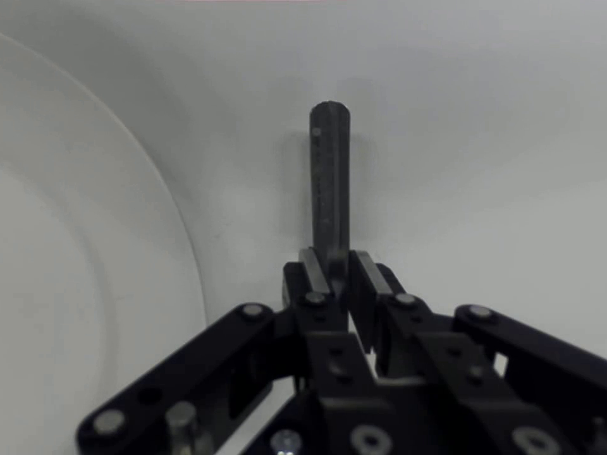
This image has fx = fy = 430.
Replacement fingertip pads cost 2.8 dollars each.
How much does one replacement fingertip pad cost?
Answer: One replacement fingertip pad costs 2.8 dollars.
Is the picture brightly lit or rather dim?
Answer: It is rather dim, with a grey, muted look.
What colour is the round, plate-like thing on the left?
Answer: White or pale grey
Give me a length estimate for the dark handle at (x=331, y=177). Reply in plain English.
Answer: I'd put the dark handle at (x=331, y=177) at 0.06 m.
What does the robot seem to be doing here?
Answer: The gripper seems to be grasping, or about to grasp, a slim rod-like item lying on the surface.
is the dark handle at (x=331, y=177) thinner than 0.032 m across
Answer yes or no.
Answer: Yes
